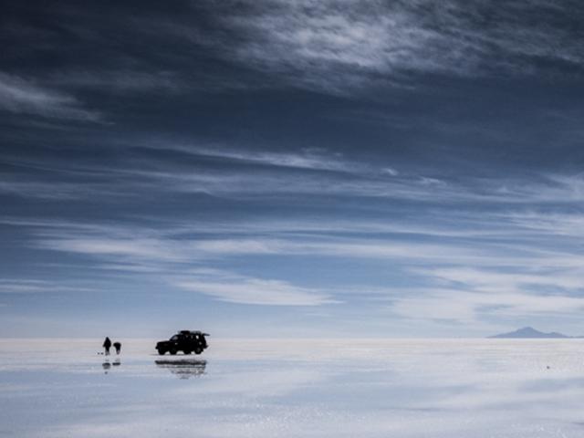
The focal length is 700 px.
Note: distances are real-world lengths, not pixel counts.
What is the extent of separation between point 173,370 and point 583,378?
24366 millimetres

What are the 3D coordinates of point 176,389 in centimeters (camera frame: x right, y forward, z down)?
(-504, 3077, 743)

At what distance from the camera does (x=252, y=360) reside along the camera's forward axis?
200ft

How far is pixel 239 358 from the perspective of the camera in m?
67.8

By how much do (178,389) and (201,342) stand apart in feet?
137

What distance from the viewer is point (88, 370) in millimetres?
44250

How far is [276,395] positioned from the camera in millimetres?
28094

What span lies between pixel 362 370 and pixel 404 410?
22957 millimetres

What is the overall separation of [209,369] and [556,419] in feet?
93.4

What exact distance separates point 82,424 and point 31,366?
32436mm

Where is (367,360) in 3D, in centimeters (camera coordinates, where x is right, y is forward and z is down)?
(657, 6150, 1238)

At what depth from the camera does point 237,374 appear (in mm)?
40938

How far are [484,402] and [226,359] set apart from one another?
39.2 metres

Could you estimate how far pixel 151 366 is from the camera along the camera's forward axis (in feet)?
163

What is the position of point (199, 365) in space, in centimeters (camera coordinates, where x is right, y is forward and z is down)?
(-668, 5081, 1056)

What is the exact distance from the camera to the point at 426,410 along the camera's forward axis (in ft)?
78.1

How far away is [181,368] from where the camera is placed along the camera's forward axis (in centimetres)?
4669

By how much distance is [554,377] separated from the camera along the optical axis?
39.9 meters
